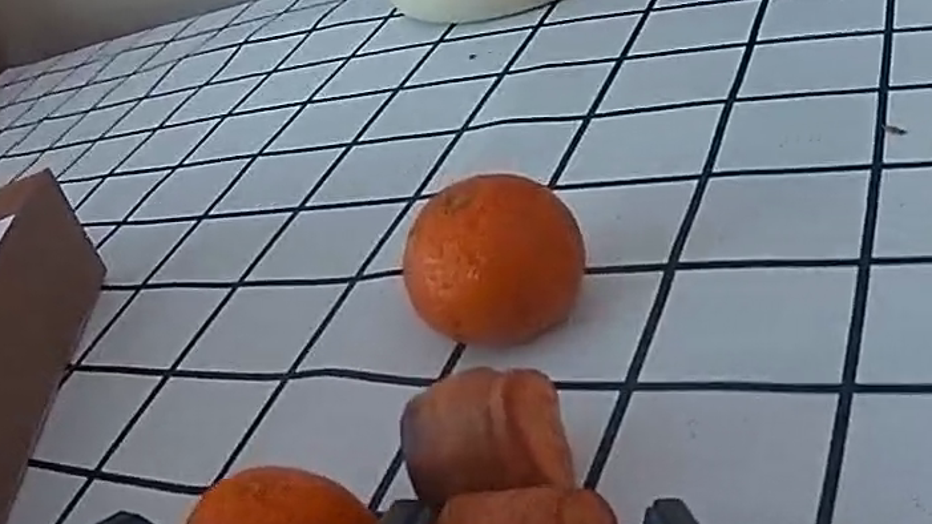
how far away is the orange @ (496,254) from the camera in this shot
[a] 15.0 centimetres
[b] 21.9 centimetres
b
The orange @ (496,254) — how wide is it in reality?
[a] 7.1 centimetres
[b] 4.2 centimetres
b
